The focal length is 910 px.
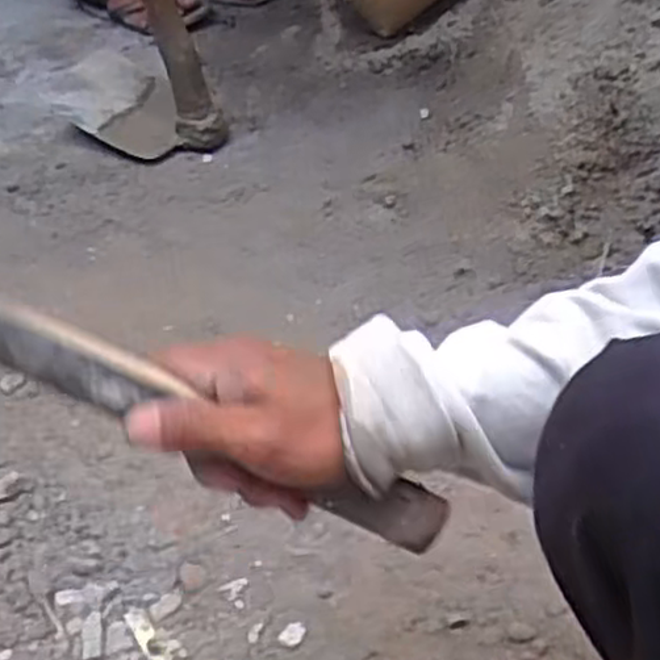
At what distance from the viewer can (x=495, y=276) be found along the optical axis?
965 mm

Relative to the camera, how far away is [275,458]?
41.3 cm

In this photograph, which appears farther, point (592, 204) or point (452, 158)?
point (452, 158)

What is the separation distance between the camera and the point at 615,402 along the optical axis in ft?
1.014

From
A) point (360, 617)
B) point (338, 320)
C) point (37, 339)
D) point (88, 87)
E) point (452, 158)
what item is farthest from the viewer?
point (88, 87)

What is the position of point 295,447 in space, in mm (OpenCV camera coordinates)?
(-16, 51, 412)

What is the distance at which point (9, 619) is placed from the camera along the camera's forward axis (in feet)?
2.317

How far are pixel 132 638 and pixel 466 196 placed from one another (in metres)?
0.571

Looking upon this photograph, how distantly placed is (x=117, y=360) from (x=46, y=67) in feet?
3.721

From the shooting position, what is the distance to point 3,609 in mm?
711

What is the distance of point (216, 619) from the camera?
71.3cm

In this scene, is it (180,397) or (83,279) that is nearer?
(180,397)

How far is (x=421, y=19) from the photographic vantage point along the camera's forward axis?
52.87 inches

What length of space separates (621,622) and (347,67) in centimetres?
113.5

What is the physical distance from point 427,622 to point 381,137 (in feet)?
2.274

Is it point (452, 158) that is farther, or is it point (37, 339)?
point (452, 158)

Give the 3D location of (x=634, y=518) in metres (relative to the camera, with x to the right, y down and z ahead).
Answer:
(0.091, 0.055, 0.284)

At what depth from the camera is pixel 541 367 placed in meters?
0.422

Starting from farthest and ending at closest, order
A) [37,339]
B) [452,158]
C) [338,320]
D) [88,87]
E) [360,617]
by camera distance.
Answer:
[88,87] > [452,158] > [338,320] > [360,617] > [37,339]

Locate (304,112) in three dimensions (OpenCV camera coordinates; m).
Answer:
(-0.036, -0.310, 1.267)

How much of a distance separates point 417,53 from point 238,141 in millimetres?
316

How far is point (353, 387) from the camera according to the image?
412 mm

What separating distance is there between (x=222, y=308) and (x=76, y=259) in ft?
0.669
